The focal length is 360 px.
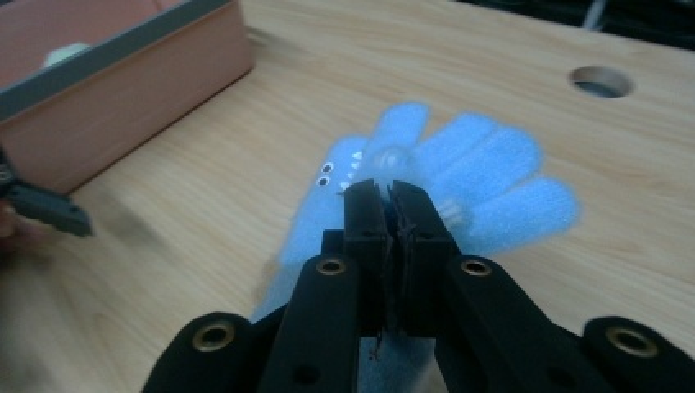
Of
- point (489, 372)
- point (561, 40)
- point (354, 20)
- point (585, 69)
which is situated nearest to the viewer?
point (489, 372)

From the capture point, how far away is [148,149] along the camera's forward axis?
0.994ft

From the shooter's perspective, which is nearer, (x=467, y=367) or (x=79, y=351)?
(x=467, y=367)

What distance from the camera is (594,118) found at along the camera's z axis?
0.28 meters

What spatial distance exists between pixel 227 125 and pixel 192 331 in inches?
11.03

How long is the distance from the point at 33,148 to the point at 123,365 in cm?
16.3

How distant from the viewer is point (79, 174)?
0.902 ft

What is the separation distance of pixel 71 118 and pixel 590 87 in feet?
1.37

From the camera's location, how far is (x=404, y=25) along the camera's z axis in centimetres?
39.7

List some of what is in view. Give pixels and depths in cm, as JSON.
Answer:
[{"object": "pink bin", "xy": [123, 90], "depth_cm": 26.9}, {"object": "light blue glove", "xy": [482, 182], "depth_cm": 11.7}]

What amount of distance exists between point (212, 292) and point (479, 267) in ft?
0.60

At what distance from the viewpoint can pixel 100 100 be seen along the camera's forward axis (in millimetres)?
259

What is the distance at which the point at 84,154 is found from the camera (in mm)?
270

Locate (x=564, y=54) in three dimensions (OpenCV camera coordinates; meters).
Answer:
(0.211, -0.138, 0.340)

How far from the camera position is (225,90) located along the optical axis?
347 mm

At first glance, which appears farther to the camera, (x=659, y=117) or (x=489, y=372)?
(x=659, y=117)

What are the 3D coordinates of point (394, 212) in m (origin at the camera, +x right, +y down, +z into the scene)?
(0.013, 0.004, 0.099)

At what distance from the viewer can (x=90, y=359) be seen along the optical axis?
0.648 feet
